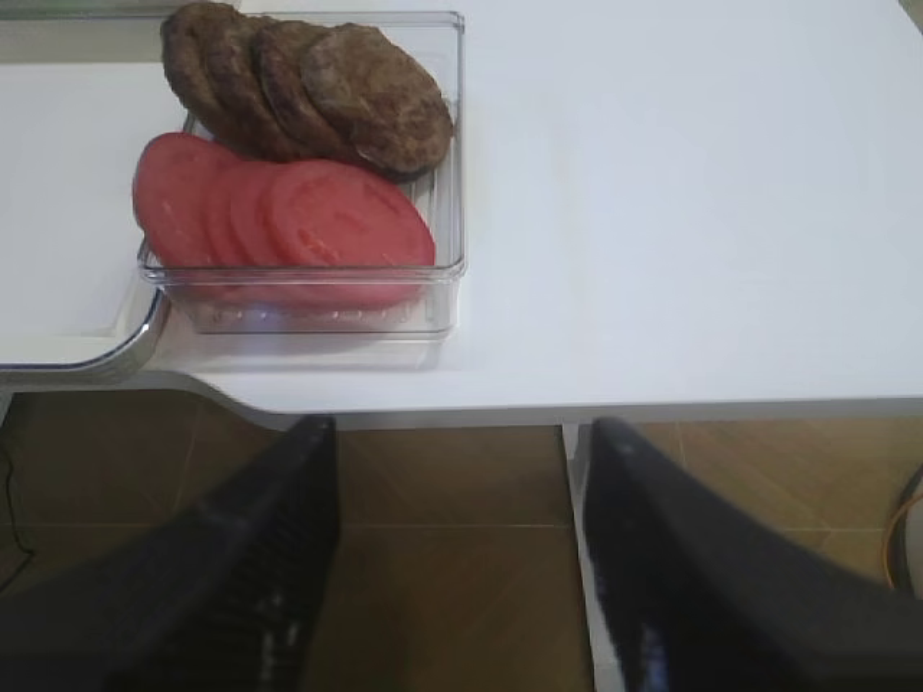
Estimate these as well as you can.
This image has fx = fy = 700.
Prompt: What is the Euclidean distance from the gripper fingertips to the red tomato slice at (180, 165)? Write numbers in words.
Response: twenty-five centimetres

